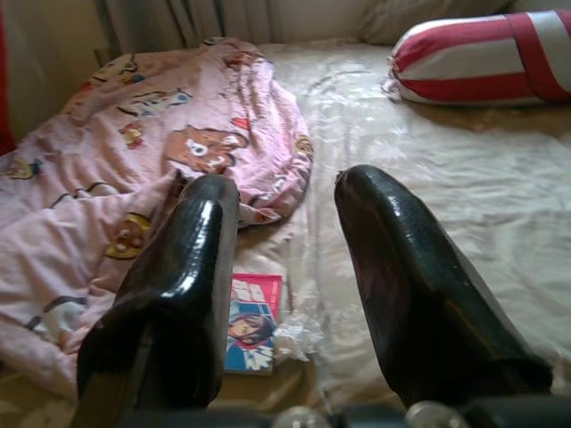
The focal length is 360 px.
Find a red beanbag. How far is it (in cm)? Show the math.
Location: (510, 60)
Endpoints: (478, 18), (485, 103)
Apparent span = √((485 - 478)² + (103 - 18)²) = 85 px
True span ≈ 20.6 cm
Distance = focal length · true span / apparent span = 360 · 20.6 / 85 = 87.2 cm
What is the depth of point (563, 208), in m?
0.61
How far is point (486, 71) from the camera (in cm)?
85.2
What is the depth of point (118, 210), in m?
0.54
